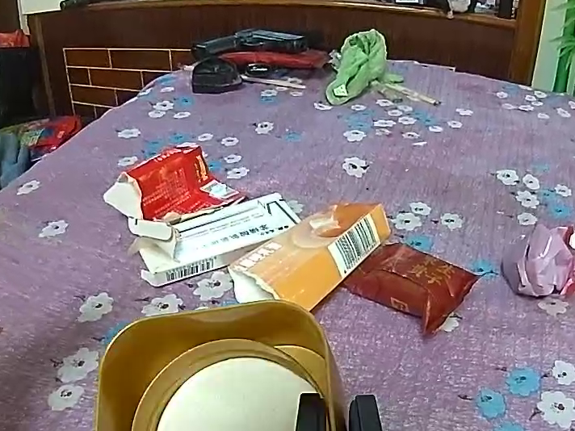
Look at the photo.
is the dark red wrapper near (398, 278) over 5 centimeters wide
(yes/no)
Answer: No
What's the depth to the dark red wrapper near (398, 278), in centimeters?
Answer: 28.6
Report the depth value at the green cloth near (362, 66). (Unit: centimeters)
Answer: 61.2
